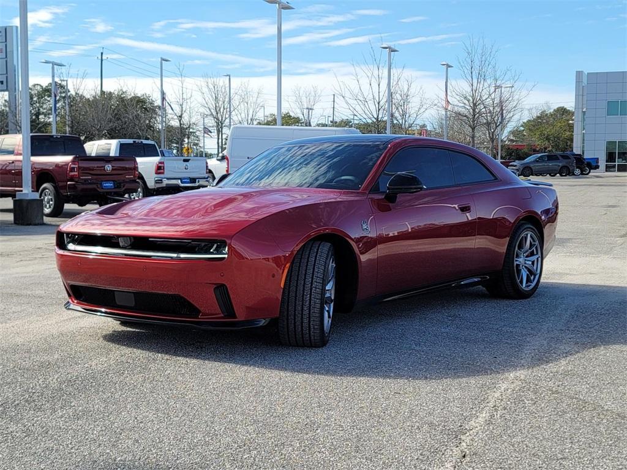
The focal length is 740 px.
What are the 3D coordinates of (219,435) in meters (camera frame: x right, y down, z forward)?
(-0.41, 0.88, 3.27)

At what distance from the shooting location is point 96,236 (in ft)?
15.7

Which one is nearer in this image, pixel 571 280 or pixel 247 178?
pixel 247 178

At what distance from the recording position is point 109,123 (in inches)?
1967

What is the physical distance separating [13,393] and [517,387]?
266cm

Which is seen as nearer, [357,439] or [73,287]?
[357,439]

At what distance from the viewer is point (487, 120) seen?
133 feet

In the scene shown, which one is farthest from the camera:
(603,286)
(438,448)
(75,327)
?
(603,286)

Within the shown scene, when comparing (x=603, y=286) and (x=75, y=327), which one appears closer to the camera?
(x=75, y=327)

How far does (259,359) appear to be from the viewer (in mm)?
4516

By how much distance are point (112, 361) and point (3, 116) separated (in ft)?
167

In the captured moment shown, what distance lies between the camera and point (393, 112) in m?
41.7

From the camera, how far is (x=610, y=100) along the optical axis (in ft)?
229

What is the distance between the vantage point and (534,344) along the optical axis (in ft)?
16.4

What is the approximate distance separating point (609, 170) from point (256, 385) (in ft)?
234

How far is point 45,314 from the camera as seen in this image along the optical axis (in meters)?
5.91

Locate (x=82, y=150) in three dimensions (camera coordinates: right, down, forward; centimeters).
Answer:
(-591, -217, 1900)

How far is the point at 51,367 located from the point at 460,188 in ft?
11.6

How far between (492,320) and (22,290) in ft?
14.4

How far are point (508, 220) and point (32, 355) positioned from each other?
4098 millimetres

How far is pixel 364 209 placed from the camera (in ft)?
16.9

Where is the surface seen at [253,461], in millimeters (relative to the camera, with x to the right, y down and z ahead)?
(-240, 913, 2988)

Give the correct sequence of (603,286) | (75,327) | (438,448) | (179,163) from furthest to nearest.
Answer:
1. (179,163)
2. (603,286)
3. (75,327)
4. (438,448)
